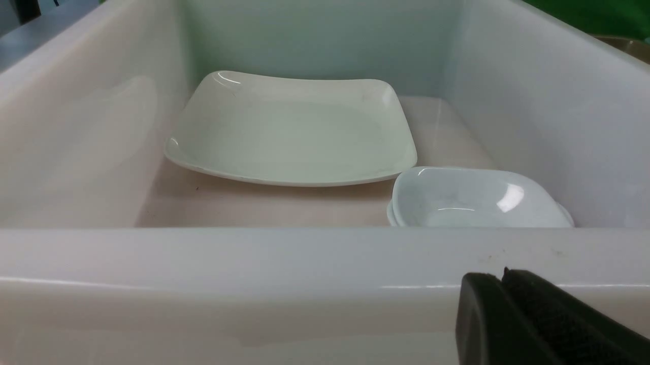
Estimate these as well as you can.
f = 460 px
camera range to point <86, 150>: 29.0 cm
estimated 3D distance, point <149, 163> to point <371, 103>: 26.9 cm
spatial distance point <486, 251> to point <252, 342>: 7.4 cm
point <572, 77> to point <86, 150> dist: 35.7 cm
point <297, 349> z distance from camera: 13.9 cm
